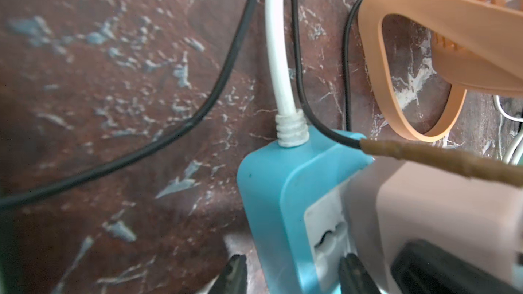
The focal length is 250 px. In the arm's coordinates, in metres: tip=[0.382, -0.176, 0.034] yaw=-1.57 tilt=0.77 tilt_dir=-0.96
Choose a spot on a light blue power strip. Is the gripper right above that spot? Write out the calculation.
Light blue power strip: pixel (283, 178)
Where the gripper would land: (291, 264)
Error right in the picture: about -0.011 m
Error up in the picture: about 0.035 m
Picture right, in the arm's axes = (cos(yaw), sin(yaw)) = (cos(-1.57), sin(-1.57)) = (0.001, -1.000)
Picture up, in the arm's axes = (-sin(yaw), cos(yaw)) = (1.000, 0.001)
Move = error right * picture right + error up * picture up = -0.011 * (0.001, -1.000) + 0.035 * (1.000, 0.001) = (0.035, 0.011) m
Goal = tip + move = (0.382, -0.176) + (0.035, 0.011) = (0.417, -0.165) m
Distance to move = sqrt(0.035^2 + 0.011^2) = 0.037 m
Lined up (within 0.02 m)? 0.037 >= 0.02, so no
